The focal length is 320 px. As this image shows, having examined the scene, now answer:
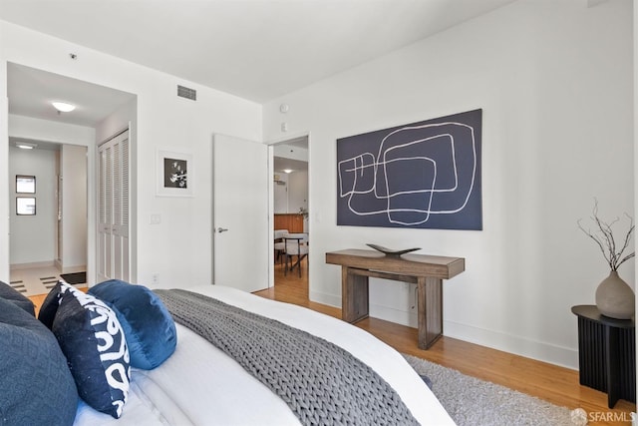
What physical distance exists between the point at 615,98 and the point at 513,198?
850mm

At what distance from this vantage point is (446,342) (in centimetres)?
272

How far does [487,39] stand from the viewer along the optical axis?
261cm

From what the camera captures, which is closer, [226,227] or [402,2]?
[402,2]

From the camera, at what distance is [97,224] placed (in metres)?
4.71

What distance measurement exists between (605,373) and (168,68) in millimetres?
4477

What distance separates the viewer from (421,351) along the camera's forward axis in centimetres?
255

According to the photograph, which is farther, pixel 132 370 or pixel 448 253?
pixel 448 253

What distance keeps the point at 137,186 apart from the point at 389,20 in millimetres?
2962

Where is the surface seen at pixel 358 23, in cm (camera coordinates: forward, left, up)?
(273, -33, 160)

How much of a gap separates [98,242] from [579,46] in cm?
577

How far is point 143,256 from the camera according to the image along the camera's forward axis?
3.49m

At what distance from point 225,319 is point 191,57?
2.93m

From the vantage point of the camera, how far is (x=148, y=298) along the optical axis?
1194 millimetres

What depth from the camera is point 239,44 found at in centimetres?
306

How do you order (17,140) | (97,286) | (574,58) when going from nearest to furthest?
(97,286) → (574,58) → (17,140)

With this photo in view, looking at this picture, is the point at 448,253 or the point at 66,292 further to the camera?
the point at 448,253

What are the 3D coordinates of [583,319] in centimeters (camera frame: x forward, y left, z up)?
(196, -160, -65)

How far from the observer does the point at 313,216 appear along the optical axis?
12.9ft

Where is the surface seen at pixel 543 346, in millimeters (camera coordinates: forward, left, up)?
(2365, -1645, -978)

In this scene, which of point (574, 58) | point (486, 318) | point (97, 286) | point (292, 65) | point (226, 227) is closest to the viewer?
point (97, 286)

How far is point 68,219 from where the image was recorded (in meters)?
5.95

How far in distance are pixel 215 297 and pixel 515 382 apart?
196 cm
